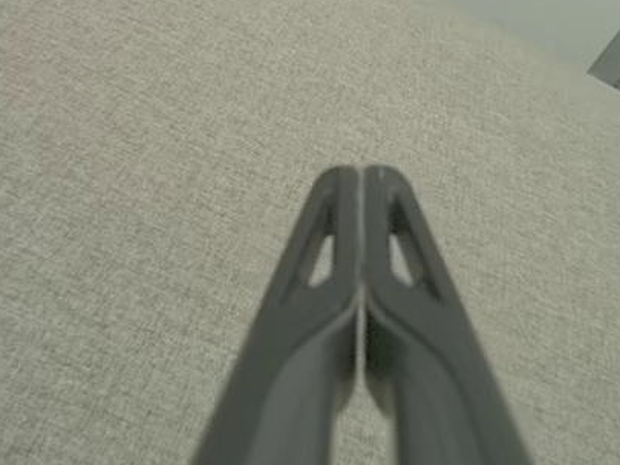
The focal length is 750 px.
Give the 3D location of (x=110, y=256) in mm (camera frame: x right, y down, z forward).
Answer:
(-56, 7, 216)

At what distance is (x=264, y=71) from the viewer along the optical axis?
0.968ft

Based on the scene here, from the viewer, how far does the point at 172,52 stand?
0.282 meters

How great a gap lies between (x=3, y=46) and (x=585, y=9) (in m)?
0.604

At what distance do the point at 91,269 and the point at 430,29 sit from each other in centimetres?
24.5

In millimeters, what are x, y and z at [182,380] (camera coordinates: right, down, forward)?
(-33, 38, 201)

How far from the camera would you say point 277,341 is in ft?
0.254

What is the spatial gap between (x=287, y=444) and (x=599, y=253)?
10.21 inches

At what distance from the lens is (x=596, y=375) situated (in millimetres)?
254

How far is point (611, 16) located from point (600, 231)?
476mm

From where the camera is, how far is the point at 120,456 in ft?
0.605

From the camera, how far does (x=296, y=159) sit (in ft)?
0.880

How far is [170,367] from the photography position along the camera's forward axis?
202 mm

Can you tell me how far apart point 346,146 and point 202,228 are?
0.076 metres

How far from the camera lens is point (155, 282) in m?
0.216

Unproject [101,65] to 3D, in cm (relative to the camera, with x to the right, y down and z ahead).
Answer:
(-7.4, -6.0, 26.5)

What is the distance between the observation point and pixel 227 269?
0.745 feet
